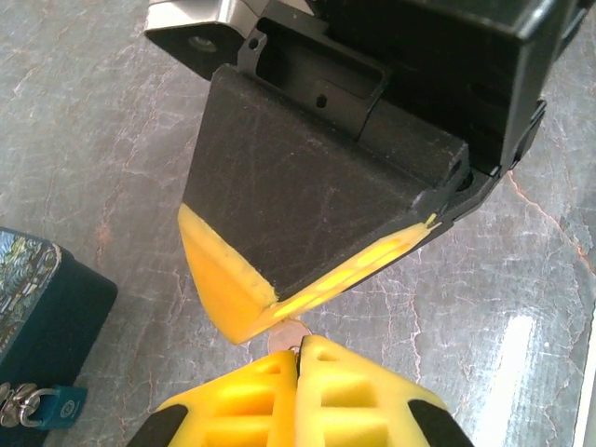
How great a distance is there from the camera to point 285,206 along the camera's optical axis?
2.90 inches

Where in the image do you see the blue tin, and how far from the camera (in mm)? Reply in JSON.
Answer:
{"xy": [47, 307], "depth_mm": 206}

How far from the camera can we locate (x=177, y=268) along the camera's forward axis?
282mm

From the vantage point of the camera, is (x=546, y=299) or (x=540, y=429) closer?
(x=540, y=429)

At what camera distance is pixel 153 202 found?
0.308 metres

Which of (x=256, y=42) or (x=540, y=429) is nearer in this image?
(x=256, y=42)

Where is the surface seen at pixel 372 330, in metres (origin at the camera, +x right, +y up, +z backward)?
(0.056, -0.074, -0.256)

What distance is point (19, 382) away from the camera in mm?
200

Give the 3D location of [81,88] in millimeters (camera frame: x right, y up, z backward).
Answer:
(-217, 140, -371)

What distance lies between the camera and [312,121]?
7.5 cm

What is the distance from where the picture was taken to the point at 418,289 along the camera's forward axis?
26.7 centimetres

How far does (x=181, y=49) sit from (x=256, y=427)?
5.11 inches

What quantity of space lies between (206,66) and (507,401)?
0.861ft

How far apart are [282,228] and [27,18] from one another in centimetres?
52.5

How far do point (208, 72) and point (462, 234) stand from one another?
224 mm

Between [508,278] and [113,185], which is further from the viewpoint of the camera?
[113,185]

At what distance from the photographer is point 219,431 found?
5.8 cm

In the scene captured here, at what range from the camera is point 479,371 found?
0.241 m
